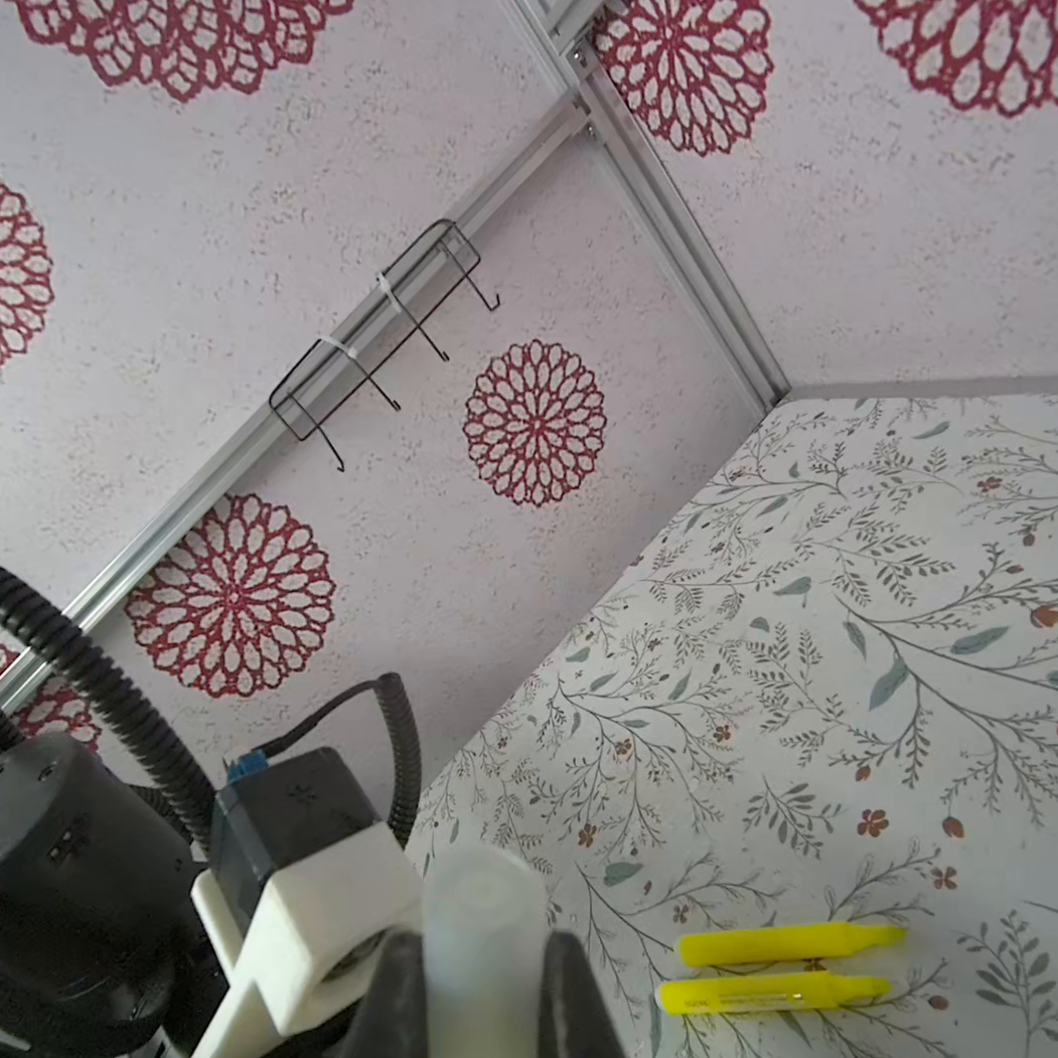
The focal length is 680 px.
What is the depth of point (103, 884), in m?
0.193
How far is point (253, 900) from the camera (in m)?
0.147
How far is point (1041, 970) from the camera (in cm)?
28.8
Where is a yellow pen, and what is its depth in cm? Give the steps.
Pixel: (769, 992)
Opposite edges: (658, 997), (891, 987)
Size in pixels = sqrt((891 - 658)^2 + (997 - 987)^2) = 233 px
True size ≈ 11.7 cm
Depth = focal length * true size / size in pixels = 680 * 11.7 / 233 = 34.1 cm
